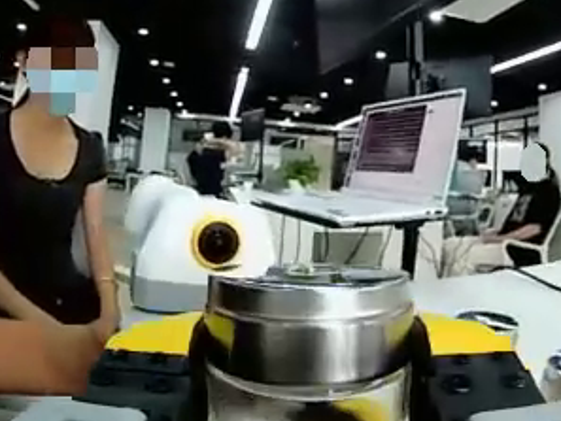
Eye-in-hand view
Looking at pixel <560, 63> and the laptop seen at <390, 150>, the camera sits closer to the laptop seen at <390, 150>.
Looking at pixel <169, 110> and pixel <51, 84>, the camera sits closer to pixel <51, 84>.
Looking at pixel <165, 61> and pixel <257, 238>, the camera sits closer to pixel <257, 238>.
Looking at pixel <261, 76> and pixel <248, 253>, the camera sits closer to pixel <248, 253>.
